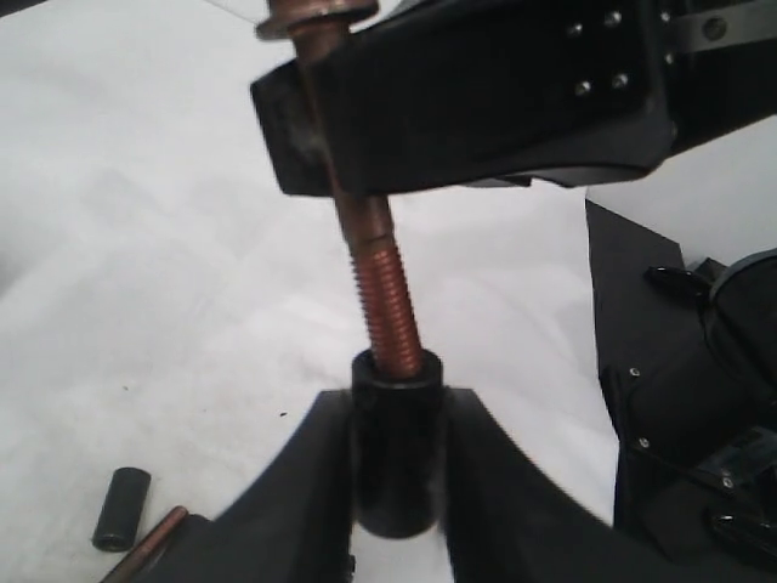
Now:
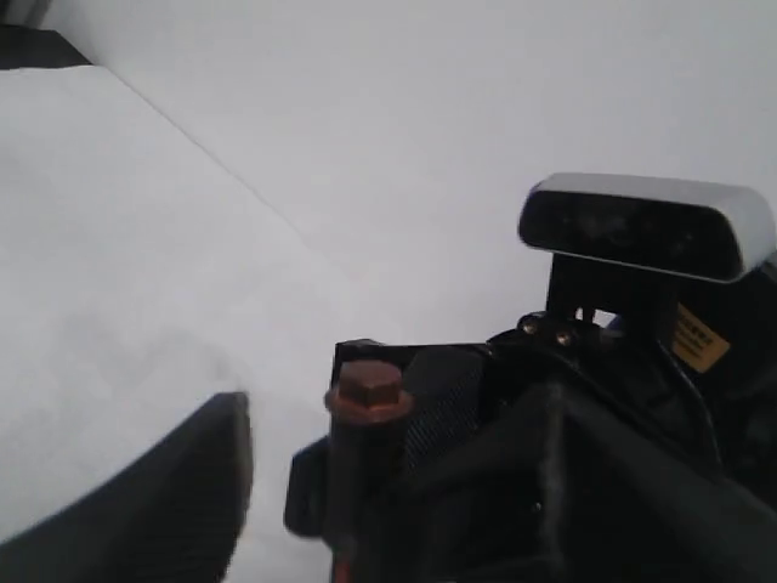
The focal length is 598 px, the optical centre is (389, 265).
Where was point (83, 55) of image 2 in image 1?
out of view
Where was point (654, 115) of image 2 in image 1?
out of view
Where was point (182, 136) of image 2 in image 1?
[221, 16]
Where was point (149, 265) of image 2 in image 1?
[230, 146]
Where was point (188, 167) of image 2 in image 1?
[236, 44]
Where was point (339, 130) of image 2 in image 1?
out of view
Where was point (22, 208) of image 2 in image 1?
[103, 122]
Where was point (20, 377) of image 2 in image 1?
[153, 263]
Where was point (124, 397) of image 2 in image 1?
[245, 263]
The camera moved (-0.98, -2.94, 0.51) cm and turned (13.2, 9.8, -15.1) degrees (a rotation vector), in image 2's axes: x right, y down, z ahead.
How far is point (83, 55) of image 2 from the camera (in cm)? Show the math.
Match in image 1: out of view, so can't triangulate
Depth ~ 68.7 cm
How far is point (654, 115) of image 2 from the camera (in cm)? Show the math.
Match in image 1: out of view, so can't triangulate
Depth ~ 55.3 cm
